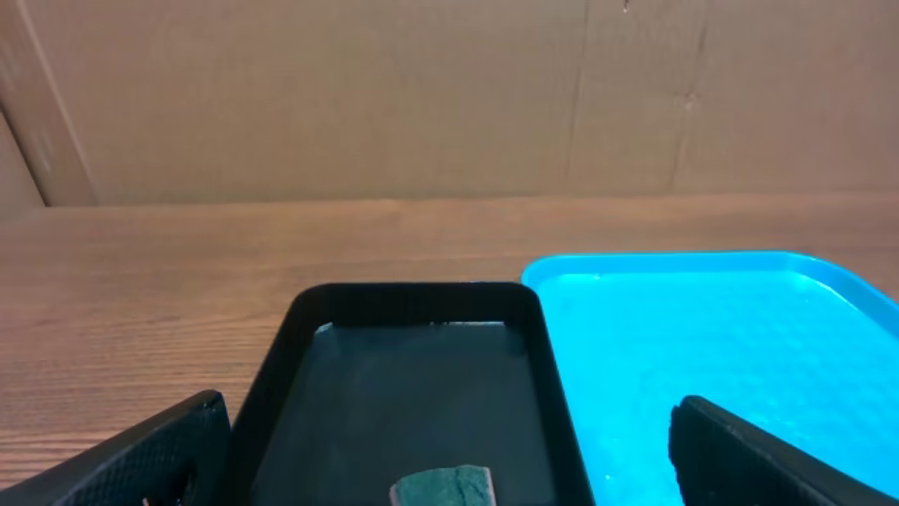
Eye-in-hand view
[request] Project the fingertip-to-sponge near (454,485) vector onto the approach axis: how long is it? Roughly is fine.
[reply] Something like 8 centimetres.
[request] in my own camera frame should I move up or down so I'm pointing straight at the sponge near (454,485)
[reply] Down, in the image.
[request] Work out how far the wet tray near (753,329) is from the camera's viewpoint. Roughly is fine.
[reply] The camera is 37 centimetres from the wet tray near (753,329).
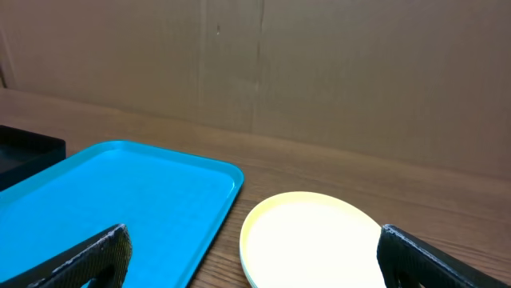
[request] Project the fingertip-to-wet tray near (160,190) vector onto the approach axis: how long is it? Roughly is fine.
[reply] Something like 27 centimetres.
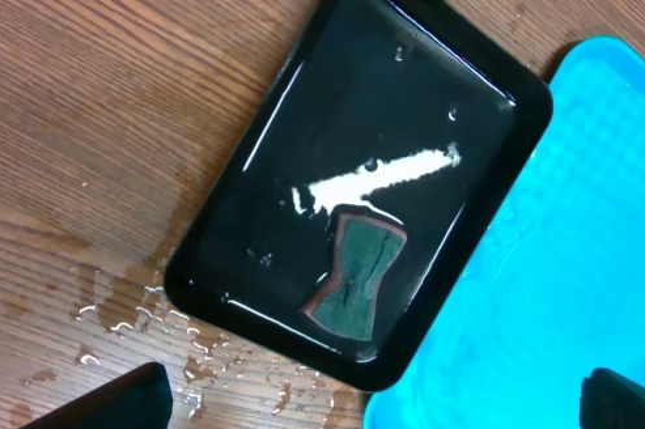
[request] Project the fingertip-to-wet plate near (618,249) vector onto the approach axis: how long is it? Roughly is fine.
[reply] Something like 29 centimetres.
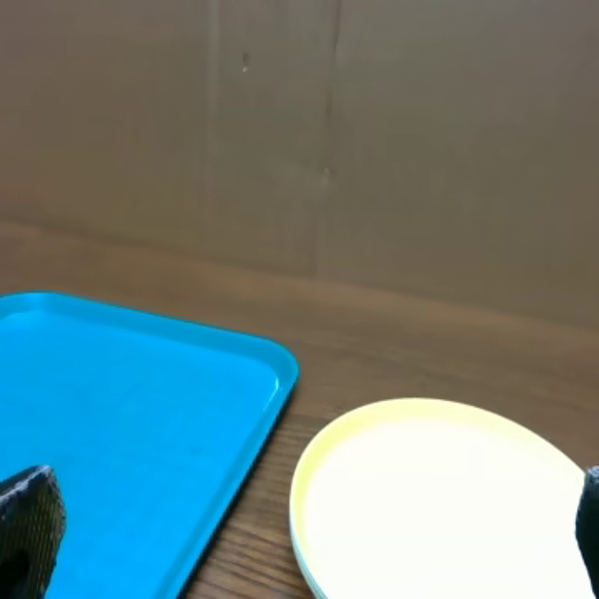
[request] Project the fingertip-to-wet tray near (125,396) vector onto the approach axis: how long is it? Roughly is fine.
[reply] Something like 27 centimetres.
